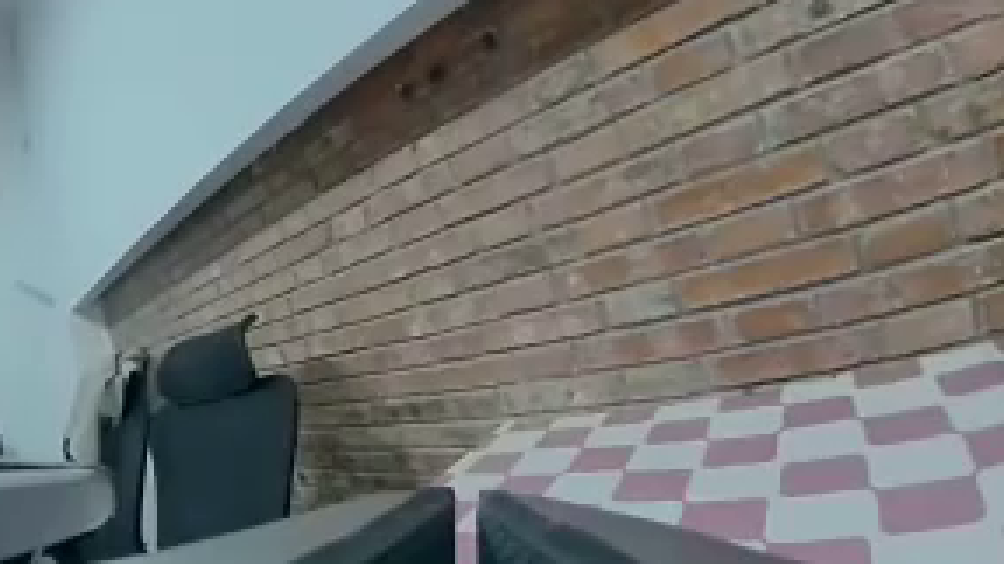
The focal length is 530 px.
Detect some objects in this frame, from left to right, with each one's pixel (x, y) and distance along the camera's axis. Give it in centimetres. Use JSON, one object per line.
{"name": "black office chair", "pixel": [120, 443], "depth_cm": 138.4}
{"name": "black office chair", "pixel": [222, 436], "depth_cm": 102.5}

